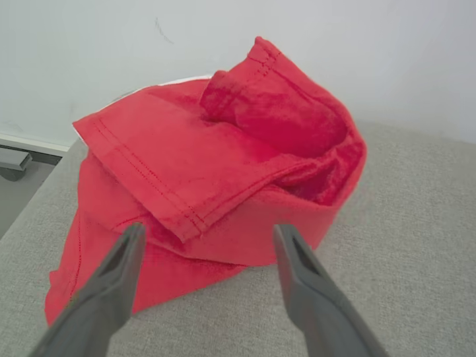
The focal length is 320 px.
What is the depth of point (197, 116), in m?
0.20
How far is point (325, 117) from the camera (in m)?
0.16
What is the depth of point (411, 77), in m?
0.41
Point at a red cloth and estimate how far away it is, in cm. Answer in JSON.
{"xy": [228, 153], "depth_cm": 17.1}
